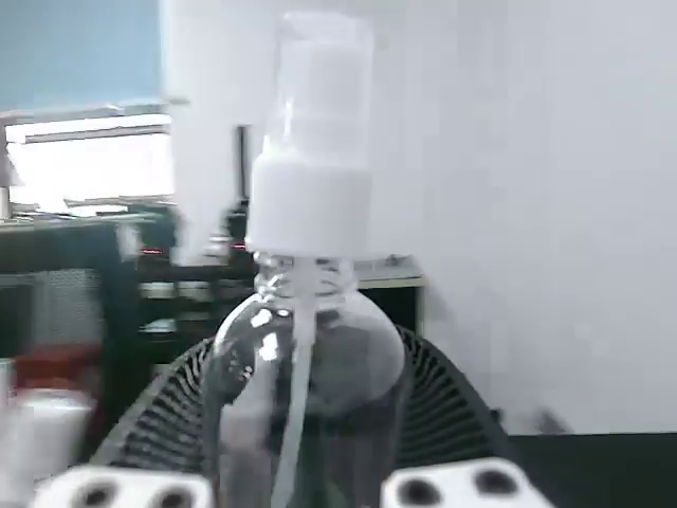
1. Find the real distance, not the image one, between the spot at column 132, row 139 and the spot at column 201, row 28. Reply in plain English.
Around 0.67 metres.
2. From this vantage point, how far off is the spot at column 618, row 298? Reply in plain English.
0.98 metres, roughly.
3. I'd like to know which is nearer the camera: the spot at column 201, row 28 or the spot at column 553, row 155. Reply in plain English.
The closer one is the spot at column 553, row 155.
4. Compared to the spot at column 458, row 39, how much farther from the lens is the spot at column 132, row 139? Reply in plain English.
The spot at column 132, row 139 sits 0.65 metres further back.
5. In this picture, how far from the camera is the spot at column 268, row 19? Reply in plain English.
It's roughly 2.21 metres from the lens.
